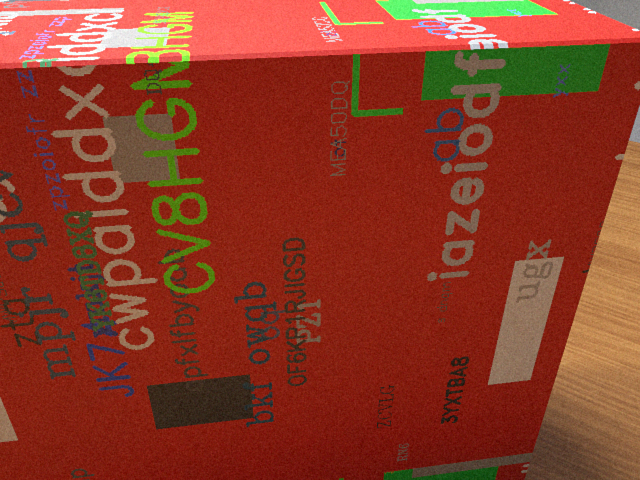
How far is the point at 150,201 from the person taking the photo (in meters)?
0.130

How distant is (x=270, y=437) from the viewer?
7.00 inches

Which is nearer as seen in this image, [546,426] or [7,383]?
[7,383]

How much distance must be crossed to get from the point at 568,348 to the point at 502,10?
6.81 inches

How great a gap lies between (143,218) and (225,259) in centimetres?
2.1

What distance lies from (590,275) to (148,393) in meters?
0.244

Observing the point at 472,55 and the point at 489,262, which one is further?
the point at 489,262

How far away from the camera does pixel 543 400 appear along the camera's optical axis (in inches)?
7.41

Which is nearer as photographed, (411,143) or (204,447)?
(411,143)

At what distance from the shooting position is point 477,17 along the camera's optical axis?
142 millimetres

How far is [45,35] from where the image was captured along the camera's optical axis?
0.127 meters

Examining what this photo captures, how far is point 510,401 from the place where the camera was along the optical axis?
186 mm

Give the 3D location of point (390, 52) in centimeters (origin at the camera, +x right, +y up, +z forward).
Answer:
(1.4, 3.8, 12.0)

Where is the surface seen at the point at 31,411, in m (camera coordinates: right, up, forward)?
(-0.076, -0.045, 0.158)

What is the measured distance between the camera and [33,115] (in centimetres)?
11.6

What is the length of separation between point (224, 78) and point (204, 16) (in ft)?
0.110

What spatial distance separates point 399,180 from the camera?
137mm

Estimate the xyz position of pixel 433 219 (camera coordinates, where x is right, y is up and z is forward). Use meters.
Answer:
(0.027, 0.005, 0.144)

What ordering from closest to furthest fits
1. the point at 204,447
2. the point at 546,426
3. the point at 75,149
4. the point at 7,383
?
the point at 75,149 → the point at 7,383 → the point at 204,447 → the point at 546,426

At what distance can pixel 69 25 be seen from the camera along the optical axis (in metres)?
0.134

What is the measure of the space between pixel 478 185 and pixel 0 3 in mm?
129

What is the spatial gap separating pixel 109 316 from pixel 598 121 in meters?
0.124

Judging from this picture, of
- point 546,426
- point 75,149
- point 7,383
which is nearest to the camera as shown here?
point 75,149
